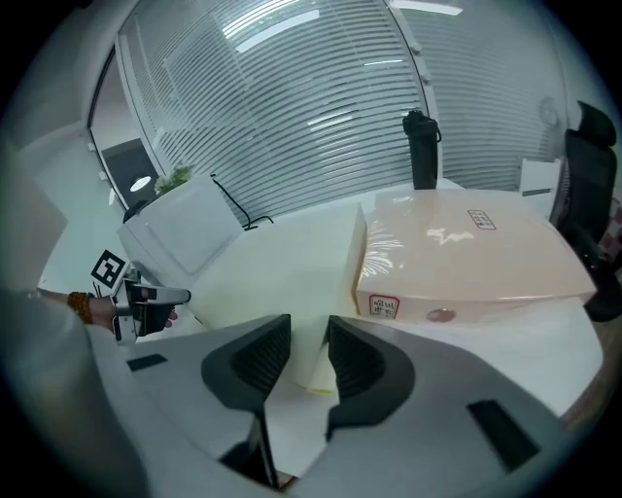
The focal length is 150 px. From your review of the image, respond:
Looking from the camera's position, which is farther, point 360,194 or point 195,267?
point 360,194

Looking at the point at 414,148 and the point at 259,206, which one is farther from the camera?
the point at 259,206

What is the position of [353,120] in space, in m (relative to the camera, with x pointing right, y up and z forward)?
(0.123, 0.371, 0.348)

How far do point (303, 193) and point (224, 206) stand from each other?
27.4cm

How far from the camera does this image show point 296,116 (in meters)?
0.363

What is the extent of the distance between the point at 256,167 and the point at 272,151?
0.293 ft

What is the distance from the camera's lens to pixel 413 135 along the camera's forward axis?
10.54 inches

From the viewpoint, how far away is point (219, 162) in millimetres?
477

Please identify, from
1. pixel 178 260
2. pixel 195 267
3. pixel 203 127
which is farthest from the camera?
pixel 203 127

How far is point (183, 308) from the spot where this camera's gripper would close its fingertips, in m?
0.424

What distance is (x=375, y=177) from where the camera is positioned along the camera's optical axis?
1.437 feet

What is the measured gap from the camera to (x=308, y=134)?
394mm

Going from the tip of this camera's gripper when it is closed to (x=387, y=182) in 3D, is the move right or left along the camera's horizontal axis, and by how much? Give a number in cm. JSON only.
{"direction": "right", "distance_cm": 26.0}

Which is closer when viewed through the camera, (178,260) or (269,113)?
(178,260)

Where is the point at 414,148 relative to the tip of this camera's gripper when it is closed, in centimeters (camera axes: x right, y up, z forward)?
(27.3, 30.5, 18.6)

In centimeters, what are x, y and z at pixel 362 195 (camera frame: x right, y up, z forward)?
(17.0, 16.8, 45.9)

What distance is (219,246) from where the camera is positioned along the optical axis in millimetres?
399

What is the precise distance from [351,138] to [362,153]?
0.056 meters

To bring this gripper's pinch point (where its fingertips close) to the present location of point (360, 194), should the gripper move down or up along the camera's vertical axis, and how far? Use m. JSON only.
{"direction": "up", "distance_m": 0.229}

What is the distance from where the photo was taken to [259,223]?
0.571 metres

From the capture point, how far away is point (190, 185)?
1.049 feet

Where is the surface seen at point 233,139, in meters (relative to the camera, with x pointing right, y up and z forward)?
(-0.279, 0.379, 0.421)

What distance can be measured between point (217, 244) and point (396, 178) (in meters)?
0.605

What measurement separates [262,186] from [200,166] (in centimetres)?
30.5

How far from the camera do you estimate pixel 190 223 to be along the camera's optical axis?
0.321 m

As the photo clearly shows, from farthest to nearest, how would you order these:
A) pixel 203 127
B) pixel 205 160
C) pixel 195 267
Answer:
pixel 205 160 > pixel 203 127 > pixel 195 267

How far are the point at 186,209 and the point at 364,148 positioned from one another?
543 mm
